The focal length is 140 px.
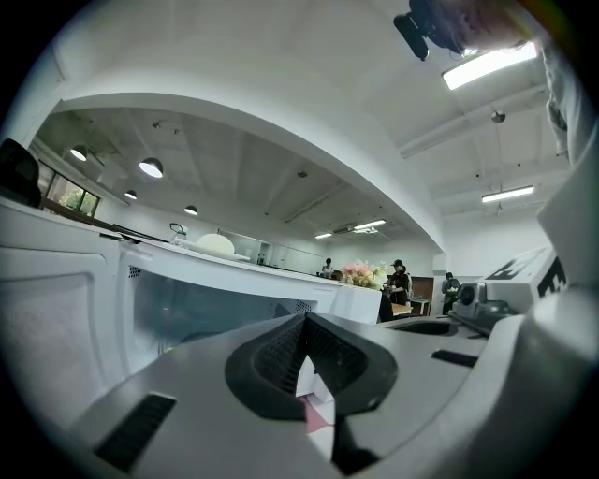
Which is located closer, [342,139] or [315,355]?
[315,355]

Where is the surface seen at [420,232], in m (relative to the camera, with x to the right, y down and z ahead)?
(2.489, -0.192, 2.426)

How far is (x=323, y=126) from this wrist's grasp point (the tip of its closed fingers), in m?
1.744

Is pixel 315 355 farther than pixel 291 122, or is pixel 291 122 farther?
pixel 291 122

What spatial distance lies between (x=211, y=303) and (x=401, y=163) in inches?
114.57

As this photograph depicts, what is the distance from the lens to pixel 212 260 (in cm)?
15.9

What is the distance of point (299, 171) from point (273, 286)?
3086 mm

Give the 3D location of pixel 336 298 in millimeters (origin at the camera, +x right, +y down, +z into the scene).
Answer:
(66, 108, 250)

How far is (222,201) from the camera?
4.334 m

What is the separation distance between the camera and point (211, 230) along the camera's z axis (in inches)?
172.14

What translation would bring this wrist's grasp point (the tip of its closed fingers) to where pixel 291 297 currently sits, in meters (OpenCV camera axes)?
(-0.023, 0.032, 0.099)

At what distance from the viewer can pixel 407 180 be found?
2000mm

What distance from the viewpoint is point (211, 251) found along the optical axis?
22.9 cm

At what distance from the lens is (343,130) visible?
137.3cm

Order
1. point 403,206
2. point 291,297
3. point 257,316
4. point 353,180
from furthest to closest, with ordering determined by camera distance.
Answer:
point 403,206 > point 353,180 > point 257,316 > point 291,297

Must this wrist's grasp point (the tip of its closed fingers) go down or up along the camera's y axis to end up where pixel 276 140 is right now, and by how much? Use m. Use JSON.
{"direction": "up", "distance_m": 1.029}

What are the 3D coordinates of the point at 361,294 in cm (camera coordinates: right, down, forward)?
(11.2, 9.8, 24.1)

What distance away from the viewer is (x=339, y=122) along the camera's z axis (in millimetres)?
1341

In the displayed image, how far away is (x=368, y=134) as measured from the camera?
1532 mm

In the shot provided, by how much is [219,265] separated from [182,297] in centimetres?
31.3

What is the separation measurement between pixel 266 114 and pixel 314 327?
1541mm

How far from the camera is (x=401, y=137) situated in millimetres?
1584

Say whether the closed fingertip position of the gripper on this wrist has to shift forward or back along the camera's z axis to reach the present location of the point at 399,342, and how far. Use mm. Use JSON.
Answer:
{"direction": "back", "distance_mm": 59}

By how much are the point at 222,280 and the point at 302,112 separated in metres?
1.707

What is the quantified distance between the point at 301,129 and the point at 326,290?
4.858 ft

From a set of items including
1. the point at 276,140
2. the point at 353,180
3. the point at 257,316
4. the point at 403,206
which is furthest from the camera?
the point at 403,206

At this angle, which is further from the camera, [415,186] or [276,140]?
[415,186]
